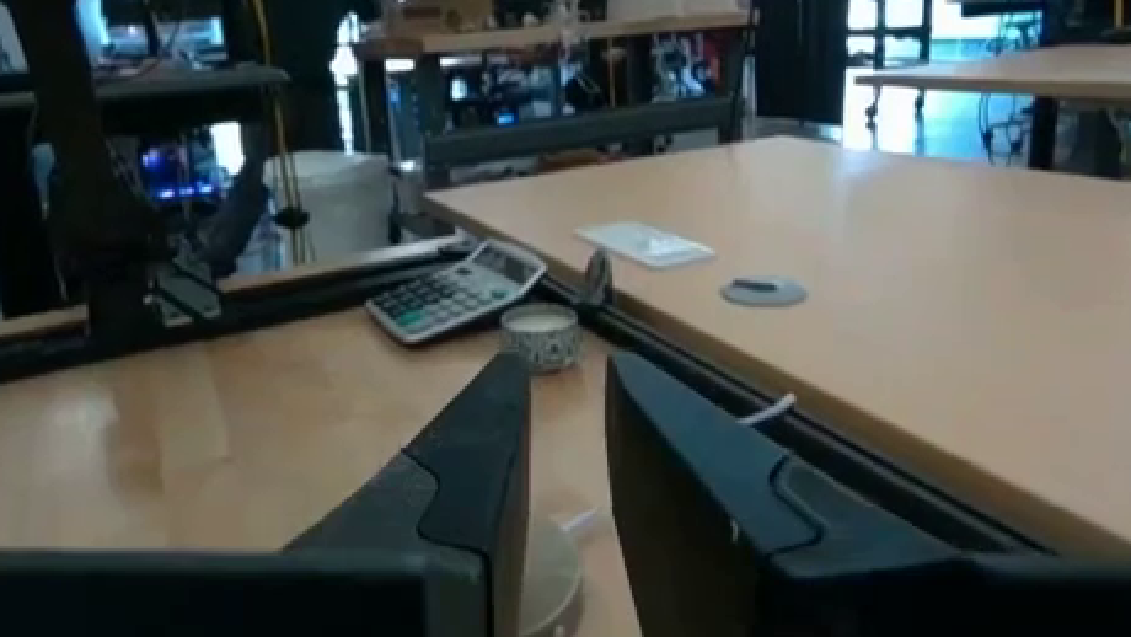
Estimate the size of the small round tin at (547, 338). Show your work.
Actual size ~ 6.1 cm
Endpoints: (500, 338), (581, 338)
Size in the image = 581 - 500 = 81 px
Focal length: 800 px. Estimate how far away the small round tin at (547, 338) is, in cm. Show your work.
Depth = focal length * actual size / size in the image = 800 * 6.1 / 81 = 60.2 cm
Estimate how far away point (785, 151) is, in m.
1.374
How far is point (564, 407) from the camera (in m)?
0.548
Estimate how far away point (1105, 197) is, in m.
0.920
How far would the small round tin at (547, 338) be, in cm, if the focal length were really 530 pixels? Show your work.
Depth = focal length * actual size / size in the image = 530 * 6.1 / 81 = 39.9 cm
